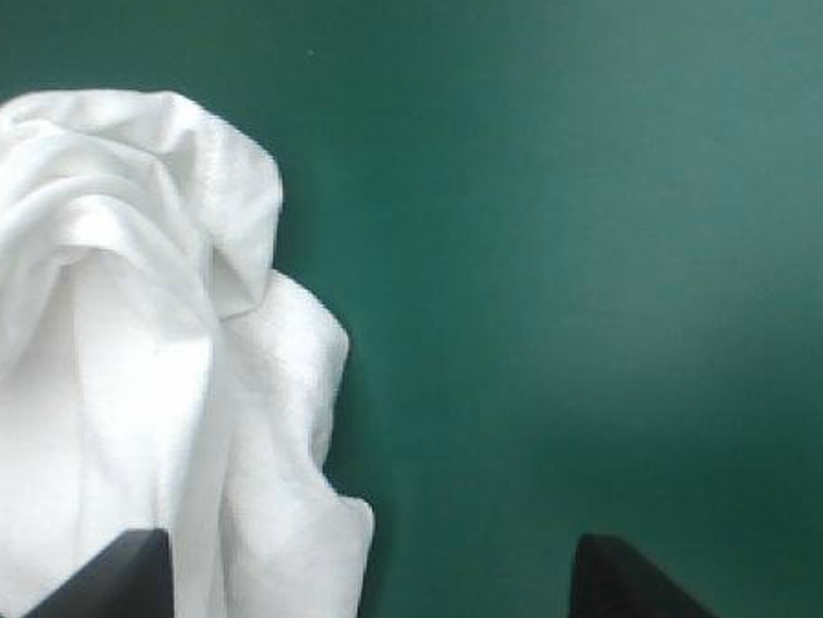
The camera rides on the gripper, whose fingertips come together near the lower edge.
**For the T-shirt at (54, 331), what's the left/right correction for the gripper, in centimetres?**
left 6.8 cm

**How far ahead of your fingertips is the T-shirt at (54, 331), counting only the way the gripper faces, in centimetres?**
8.2 cm

